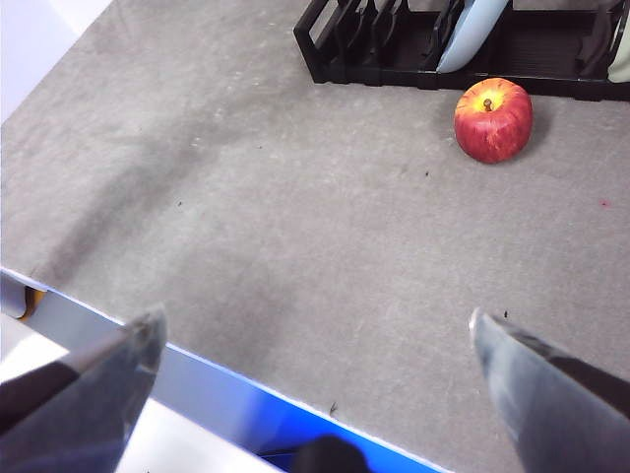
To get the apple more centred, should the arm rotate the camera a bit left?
No.
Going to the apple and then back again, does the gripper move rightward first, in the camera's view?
Yes.
